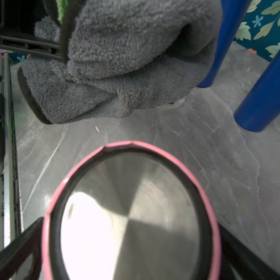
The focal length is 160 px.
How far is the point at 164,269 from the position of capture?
0.064 metres

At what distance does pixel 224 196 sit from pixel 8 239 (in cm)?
35.9

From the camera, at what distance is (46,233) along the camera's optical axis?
0.065 meters

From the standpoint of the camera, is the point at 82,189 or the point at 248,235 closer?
the point at 82,189

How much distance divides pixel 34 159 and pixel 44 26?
27.6 centimetres

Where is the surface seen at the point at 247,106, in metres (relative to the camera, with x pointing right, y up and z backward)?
(0.210, 0.062, -0.340)

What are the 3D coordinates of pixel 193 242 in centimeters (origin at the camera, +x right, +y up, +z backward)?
(2.2, -4.0, -6.9)

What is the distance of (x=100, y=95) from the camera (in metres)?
0.121

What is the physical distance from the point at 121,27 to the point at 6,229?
323 millimetres

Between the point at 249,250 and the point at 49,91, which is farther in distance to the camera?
the point at 49,91

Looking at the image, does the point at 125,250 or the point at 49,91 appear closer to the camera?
the point at 125,250

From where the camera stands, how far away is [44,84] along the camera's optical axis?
0.368 feet

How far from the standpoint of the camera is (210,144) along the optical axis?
1.128 ft

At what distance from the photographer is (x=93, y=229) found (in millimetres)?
66

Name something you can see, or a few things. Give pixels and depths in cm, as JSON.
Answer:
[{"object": "grey cloth", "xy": [132, 60], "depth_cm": 8.5}]

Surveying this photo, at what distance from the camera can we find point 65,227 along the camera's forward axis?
66 millimetres

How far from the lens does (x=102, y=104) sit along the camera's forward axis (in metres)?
0.132

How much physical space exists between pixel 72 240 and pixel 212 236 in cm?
5.9
